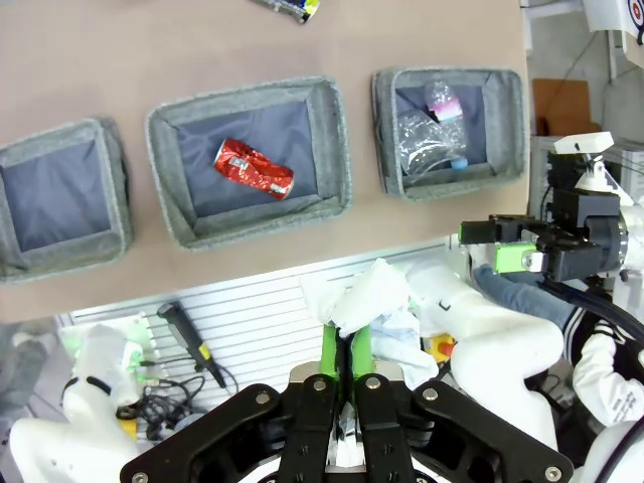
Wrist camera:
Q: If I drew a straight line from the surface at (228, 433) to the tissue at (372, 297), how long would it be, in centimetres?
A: about 6.9 cm
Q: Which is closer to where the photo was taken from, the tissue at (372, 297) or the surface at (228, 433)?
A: the surface at (228, 433)
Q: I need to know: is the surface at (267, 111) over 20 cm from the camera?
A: yes
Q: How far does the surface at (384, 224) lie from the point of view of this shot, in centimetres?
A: about 68.0 cm
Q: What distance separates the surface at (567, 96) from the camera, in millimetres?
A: about 1681 mm
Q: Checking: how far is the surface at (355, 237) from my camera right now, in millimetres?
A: about 674 mm
